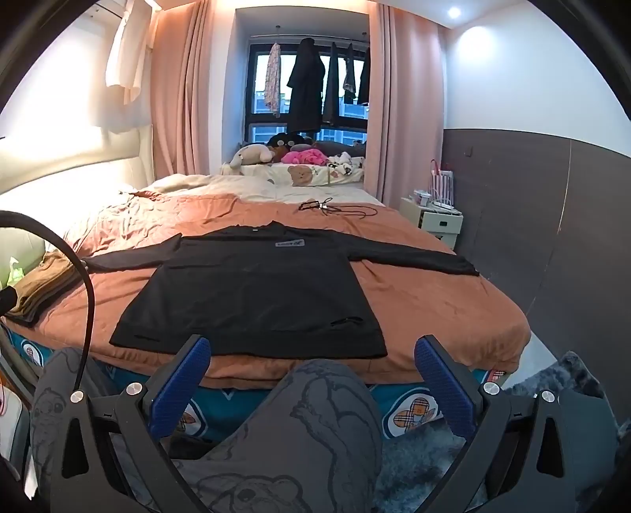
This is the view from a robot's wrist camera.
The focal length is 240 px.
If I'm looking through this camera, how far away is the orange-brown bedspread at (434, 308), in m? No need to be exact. 0.45 meters from the camera.
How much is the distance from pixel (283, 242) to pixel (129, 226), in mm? 712 millimeters or so.
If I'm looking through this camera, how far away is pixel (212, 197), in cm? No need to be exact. About 121 centimeters.
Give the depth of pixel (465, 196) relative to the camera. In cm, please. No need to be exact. It's 160 centimeters away.
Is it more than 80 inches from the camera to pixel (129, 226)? Nope
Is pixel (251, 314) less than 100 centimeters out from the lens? Yep
